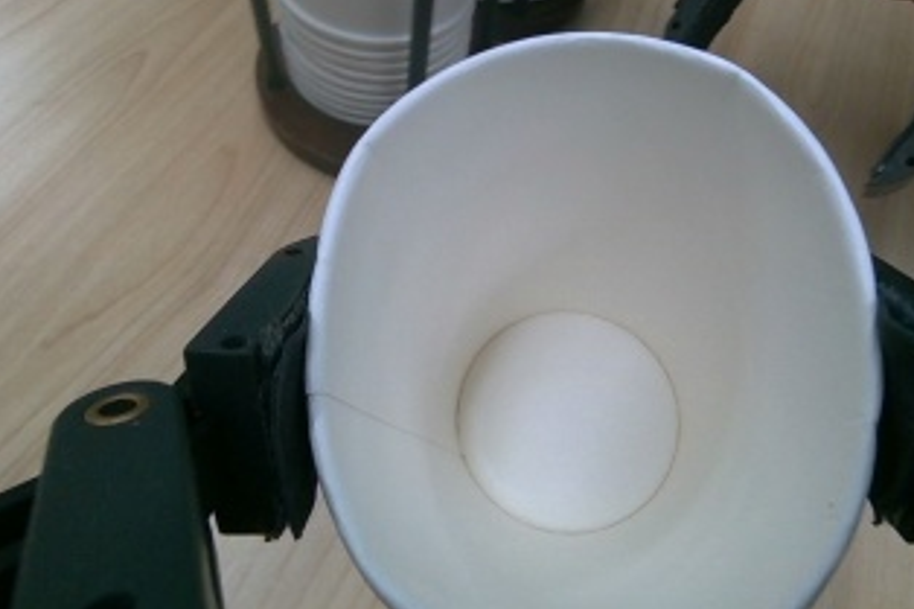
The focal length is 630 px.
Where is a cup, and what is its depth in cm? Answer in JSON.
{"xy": [598, 354], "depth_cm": 13.2}
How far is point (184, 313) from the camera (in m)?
0.221
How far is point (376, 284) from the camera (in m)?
0.091
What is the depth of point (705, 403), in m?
0.110
